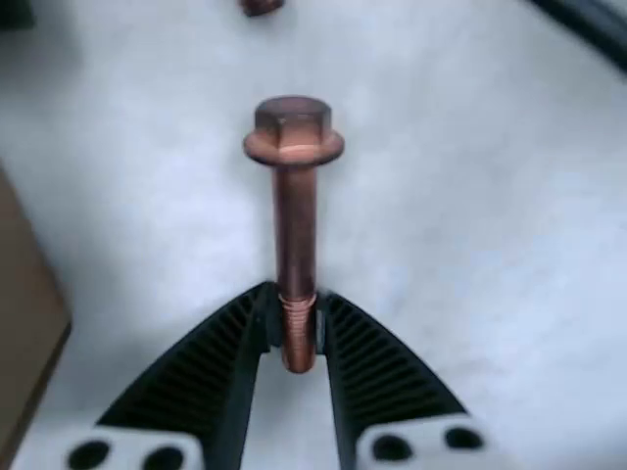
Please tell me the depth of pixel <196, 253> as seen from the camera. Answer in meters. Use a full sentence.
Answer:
From the lens, pixel <196, 253> is about 0.112 m away.
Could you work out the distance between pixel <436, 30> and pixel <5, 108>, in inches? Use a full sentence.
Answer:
Between pixel <436, 30> and pixel <5, 108>, the distance is 3.7 in.
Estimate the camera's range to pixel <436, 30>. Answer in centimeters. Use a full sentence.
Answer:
Seen from the camera, pixel <436, 30> lies at a depth of 9.9 cm.
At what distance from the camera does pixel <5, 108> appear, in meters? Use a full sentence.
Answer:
The range from the camera to pixel <5, 108> is 0.090 m.
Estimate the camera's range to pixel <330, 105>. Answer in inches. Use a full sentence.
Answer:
The range from the camera to pixel <330, 105> is 4.0 in.
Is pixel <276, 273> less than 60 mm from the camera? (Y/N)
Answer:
N.
